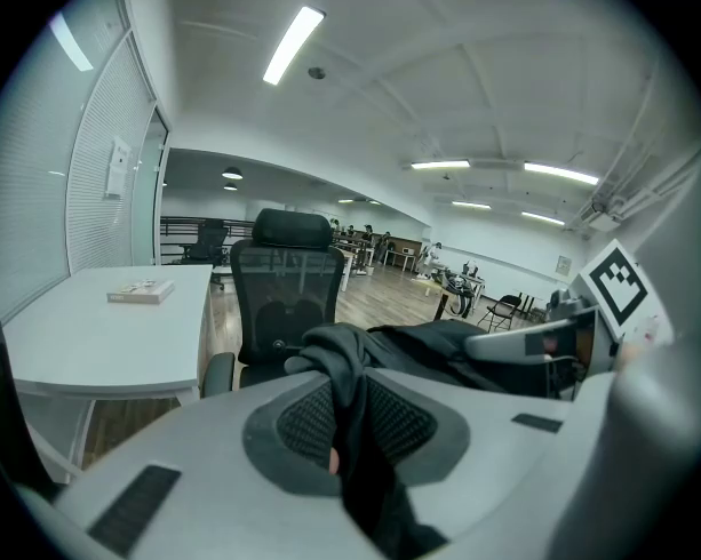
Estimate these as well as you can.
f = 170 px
<question>What is the depth separation between point column 484, row 322 and point column 254, row 167, the farther of the two? Reply in plain English.</question>
<answer>55 cm, approximately.</answer>
<question>how far point column 482, row 324 from the chair at column 285, row 292
Reply in plain English.</question>
<answer>Somewhere around 349 cm.</answer>
<question>how far away is the chair at column 285, row 292 from the camera in this shot
Reply in plain English.</question>
<answer>I'd estimate 72 cm.</answer>
<question>Find the depth of point column 316, row 126. Reply in plain English.</question>
<answer>Approximately 252 cm.</answer>
<question>Could you estimate how far point column 307, row 182 is from the camera? Reply in plain English.</question>
<answer>About 416 cm.</answer>
<question>Range to point column 369, row 314? Reply in plain English.</question>
<answer>245 cm or so.</answer>
<question>camera to point column 482, row 324 distance pls
Reply in plain English.</question>
<answer>It's roughly 274 cm from the lens.</answer>
<question>Tell me if point column 451, row 360 is nearer to the camera than 6.3 cm. True or false?</question>
<answer>False.</answer>
